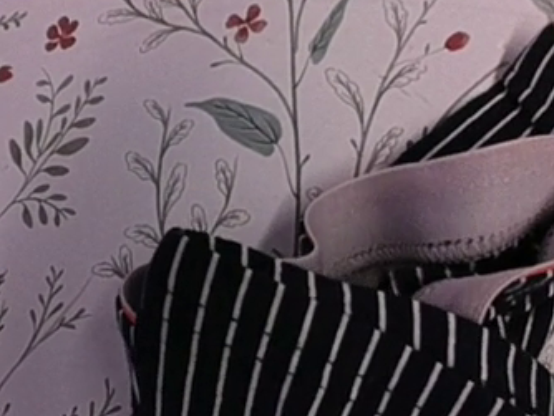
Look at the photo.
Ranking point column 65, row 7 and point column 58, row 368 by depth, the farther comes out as point column 65, row 7.
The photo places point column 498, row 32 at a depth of 6.3 in.
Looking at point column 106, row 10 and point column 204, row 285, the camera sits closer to point column 204, row 285.
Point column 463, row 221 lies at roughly 4.9 in from the camera.
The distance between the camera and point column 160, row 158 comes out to 7.2 in.
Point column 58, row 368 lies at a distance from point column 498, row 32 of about 7.1 in.
